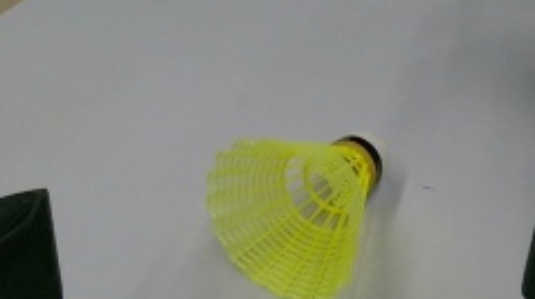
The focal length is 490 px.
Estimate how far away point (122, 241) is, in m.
0.221
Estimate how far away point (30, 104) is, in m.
0.316
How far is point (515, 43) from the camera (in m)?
0.296
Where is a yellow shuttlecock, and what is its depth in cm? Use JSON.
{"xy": [295, 212], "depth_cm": 21.3}
